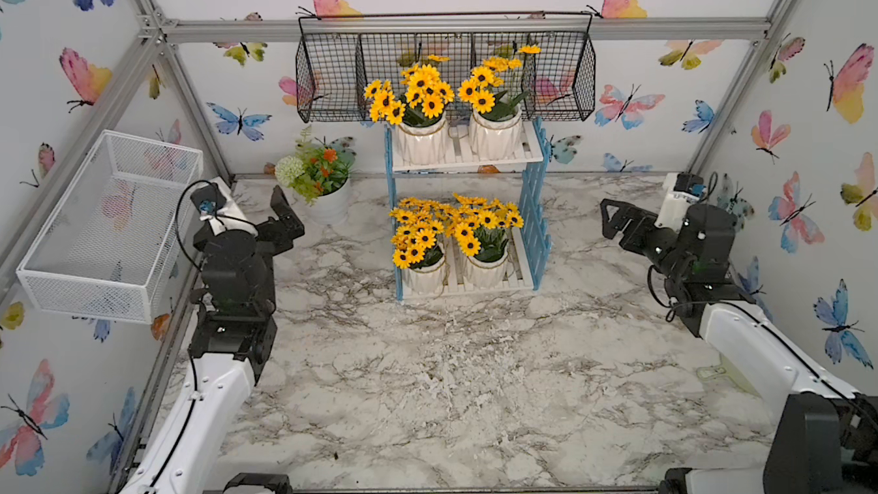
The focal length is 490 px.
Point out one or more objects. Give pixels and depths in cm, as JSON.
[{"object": "blue white wooden shelf", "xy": [512, 182], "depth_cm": 122.3}]
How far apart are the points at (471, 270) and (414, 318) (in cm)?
14.9
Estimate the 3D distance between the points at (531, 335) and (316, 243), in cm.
50.5
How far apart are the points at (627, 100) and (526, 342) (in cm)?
59.2
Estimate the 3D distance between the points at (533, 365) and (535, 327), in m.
0.080
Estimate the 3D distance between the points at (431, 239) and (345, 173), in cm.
29.6
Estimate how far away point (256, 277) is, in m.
0.587
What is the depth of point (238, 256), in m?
0.561
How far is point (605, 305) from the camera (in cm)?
100.5
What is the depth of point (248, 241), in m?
0.576
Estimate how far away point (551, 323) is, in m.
0.979
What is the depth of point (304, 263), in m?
1.074
